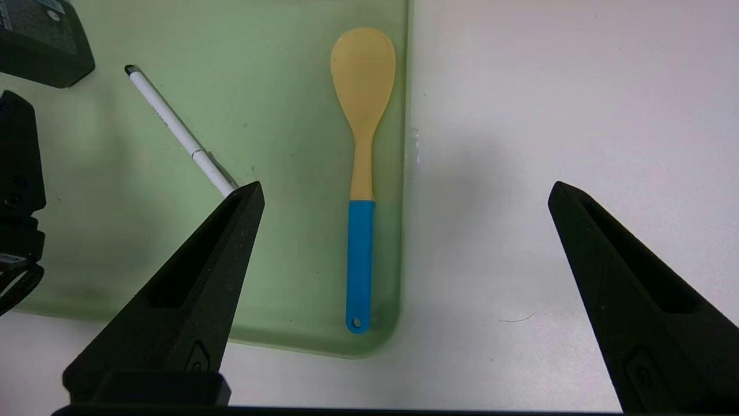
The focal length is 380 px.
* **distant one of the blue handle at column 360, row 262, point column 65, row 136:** point column 65, row 136
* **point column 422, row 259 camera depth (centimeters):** 23.0
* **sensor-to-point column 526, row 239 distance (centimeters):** 21.6
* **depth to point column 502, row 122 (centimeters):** 22.2
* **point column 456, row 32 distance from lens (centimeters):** 23.1
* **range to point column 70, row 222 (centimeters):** 29.5
